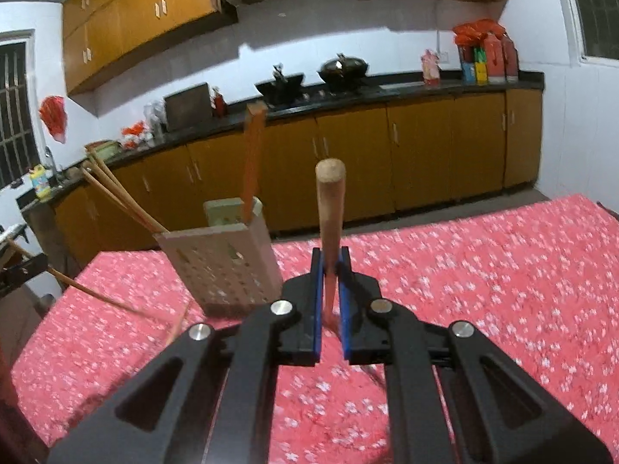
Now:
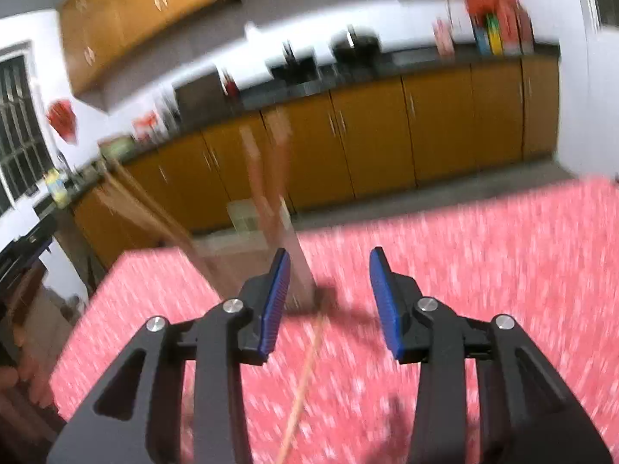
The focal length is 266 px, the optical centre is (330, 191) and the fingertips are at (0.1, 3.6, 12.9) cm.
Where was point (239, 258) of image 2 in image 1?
[210, 249]
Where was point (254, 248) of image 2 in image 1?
[224, 239]
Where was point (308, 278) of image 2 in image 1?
[278, 279]
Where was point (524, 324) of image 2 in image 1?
[499, 328]
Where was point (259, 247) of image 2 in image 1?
[229, 238]
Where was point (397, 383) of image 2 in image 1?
[365, 385]
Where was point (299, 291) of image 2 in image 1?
[268, 288]
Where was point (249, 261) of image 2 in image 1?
[220, 252]
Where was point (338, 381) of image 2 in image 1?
[300, 380]
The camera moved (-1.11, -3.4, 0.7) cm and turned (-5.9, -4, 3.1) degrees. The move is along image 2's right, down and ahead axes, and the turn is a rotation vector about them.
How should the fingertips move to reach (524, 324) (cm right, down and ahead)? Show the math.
Same point in image 1: (499, 328)
Lens distortion: too large to triangulate
Estimated depth ≈ 21.8 cm
Right of the camera ≈ 22.7 cm
Down from the camera ≈ 15.6 cm
Offset = (right, down, depth) - fingertips = (22.7, 15.6, 21.8) - (0.1, 3.6, 12.9) = (22.6, 12.0, 8.9) cm
If I closed now, would that point be between the fingertips? no
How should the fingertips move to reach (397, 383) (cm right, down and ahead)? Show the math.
Same point in image 1: (365, 385)
Lens distortion: too large to triangulate
Estimated depth ≈ 21.6 cm
Right of the camera ≈ 7.0 cm
Down from the camera ≈ 20.1 cm
Offset = (right, down, depth) - fingertips = (7.0, 20.1, 21.6) - (0.1, 3.6, 12.9) = (6.9, 16.5, 8.7) cm
If I closed now, would that point be between the fingertips? no
